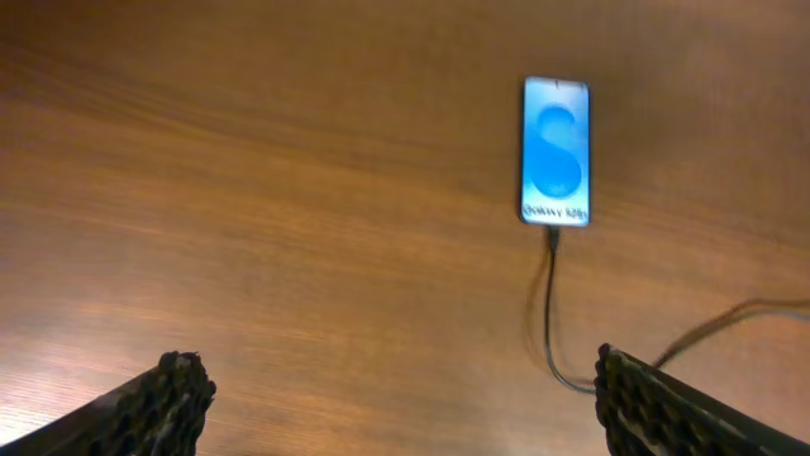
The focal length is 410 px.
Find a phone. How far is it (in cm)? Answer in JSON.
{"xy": [554, 194], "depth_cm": 42.7}
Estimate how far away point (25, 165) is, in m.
0.374
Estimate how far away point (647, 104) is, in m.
0.464
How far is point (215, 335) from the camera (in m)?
0.376
